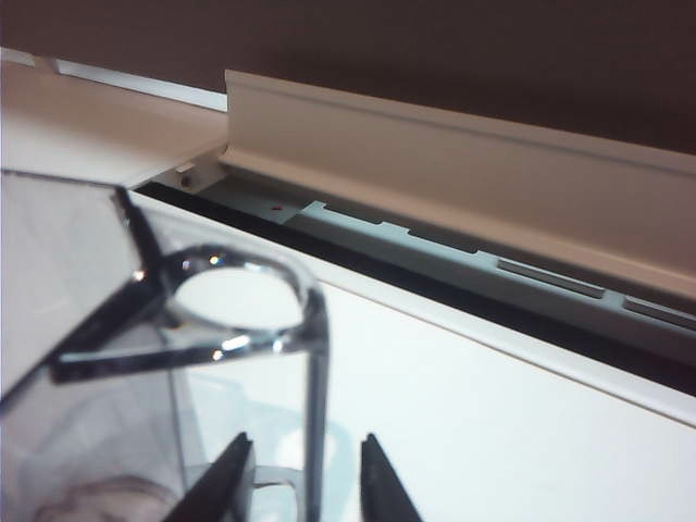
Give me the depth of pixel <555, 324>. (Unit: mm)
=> 217 millimeters
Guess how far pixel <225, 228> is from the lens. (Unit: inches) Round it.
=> 11 inches
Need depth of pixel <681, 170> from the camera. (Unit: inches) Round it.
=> 9 inches
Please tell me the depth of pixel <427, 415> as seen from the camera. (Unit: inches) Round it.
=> 7 inches
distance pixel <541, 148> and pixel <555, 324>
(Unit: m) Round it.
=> 0.10 meters
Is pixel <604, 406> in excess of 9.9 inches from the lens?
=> no
